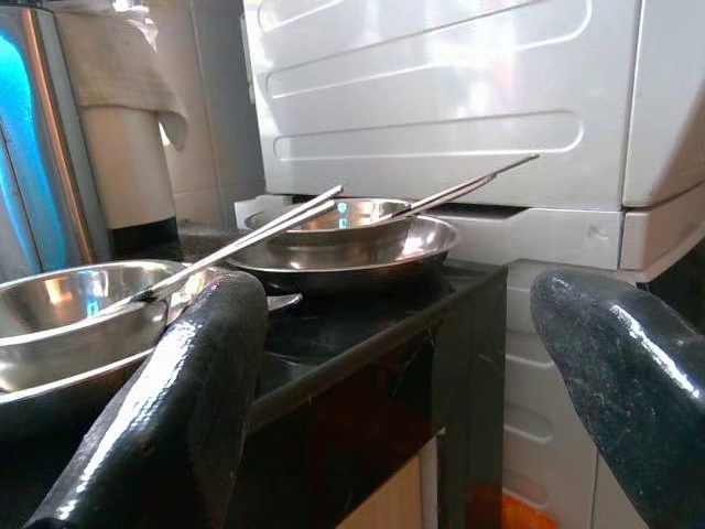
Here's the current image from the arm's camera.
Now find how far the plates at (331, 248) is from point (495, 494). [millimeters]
Approximately 307 millimeters.

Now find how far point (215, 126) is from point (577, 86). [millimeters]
Approximately 616 millimeters.

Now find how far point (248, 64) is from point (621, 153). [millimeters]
Approximately 524 millimeters.

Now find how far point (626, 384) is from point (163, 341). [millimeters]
Approximately 75 millimeters.

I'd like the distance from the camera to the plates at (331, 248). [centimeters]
Somewhere near 32.8 centimeters.

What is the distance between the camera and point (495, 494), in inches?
Point (495, 494) sits about 17.0 inches away.

